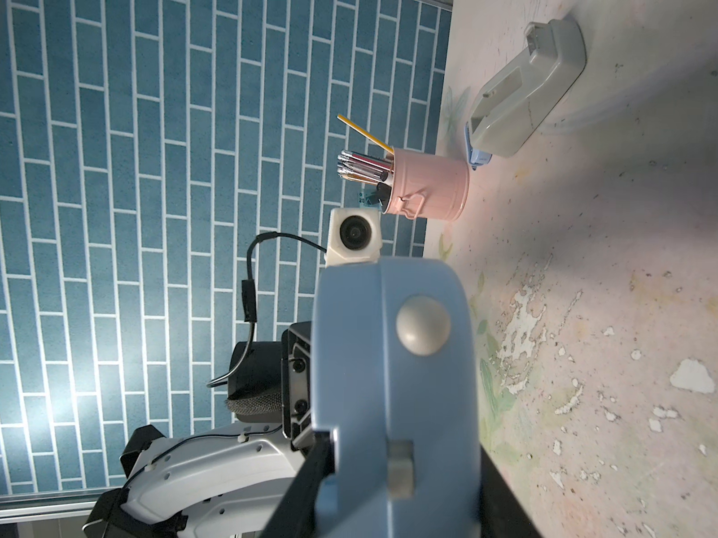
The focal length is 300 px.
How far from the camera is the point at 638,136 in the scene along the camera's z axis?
0.195 metres

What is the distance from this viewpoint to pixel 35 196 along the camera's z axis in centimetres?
57.1

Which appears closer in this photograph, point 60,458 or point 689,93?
point 689,93

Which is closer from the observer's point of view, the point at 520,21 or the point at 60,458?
the point at 520,21

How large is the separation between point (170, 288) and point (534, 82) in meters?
0.654

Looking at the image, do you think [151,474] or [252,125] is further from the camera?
[252,125]

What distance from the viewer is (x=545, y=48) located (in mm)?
244

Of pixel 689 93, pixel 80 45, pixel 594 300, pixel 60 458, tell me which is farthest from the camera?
pixel 60 458

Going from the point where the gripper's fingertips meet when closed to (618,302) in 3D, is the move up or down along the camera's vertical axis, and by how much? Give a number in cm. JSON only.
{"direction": "up", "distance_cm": 3.1}

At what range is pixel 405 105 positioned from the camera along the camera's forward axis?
2.005 feet

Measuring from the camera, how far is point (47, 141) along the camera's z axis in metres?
0.560

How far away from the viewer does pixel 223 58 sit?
1.848 feet

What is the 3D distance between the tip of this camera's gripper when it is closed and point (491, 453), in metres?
0.316

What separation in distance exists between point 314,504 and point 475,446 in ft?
0.130

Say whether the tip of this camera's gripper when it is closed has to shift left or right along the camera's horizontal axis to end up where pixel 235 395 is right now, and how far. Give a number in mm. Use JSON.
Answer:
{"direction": "left", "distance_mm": 121}

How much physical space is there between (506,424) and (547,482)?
65 mm

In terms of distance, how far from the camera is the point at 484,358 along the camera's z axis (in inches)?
14.18

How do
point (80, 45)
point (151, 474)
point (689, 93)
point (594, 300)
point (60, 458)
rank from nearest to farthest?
1. point (689, 93)
2. point (594, 300)
3. point (151, 474)
4. point (80, 45)
5. point (60, 458)

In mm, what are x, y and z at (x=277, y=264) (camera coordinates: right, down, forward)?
(-160, -6, 632)

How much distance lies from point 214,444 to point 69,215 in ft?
1.605

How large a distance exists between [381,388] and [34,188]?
2.464 ft

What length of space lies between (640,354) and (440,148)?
1.473 feet

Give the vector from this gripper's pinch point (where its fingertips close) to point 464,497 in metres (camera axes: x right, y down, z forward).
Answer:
(0.013, -0.006, -0.029)

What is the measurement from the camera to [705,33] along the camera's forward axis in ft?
0.527

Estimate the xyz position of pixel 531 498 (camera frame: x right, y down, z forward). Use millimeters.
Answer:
(164, 203, 264)

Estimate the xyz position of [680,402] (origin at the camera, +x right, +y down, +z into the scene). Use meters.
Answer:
(0.189, 0.073, 0.156)

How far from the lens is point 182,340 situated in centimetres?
63.9
